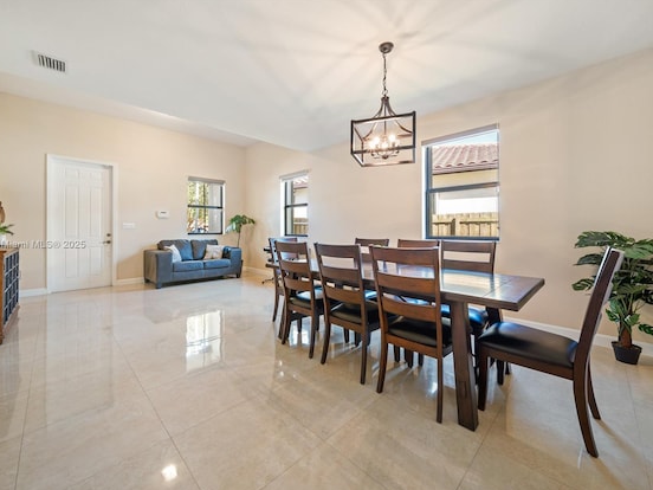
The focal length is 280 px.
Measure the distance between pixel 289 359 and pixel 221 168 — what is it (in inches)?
220

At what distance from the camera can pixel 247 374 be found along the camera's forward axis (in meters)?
2.05

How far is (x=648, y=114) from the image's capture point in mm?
2549

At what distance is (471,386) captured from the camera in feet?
5.13

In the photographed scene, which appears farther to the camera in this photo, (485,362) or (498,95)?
(498,95)

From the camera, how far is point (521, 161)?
315cm

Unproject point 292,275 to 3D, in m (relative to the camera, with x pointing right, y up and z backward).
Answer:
(-0.32, -0.27, -2.49)

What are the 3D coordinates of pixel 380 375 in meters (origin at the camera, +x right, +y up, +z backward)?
(0.35, -0.87, -1.87)

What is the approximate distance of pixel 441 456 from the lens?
53.7 inches

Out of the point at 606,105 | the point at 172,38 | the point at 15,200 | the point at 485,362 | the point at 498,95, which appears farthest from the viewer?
the point at 15,200

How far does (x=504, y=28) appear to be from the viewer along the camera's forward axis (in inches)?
87.7

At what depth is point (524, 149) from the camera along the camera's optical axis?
3122 mm

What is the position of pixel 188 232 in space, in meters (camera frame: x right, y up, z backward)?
(-3.15, 0.28, -6.13)

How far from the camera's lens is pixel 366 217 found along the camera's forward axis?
451 cm

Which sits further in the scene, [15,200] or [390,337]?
[15,200]

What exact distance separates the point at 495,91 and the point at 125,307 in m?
5.36

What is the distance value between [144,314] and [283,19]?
3.52 m

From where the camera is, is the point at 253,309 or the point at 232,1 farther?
the point at 253,309

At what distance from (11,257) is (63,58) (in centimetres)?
218

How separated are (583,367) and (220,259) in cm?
560

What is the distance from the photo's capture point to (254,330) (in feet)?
9.63

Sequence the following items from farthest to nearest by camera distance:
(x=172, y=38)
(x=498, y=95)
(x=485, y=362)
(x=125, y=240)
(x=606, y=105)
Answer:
(x=125, y=240) → (x=498, y=95) → (x=606, y=105) → (x=172, y=38) → (x=485, y=362)

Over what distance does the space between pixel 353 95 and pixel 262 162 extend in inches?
151
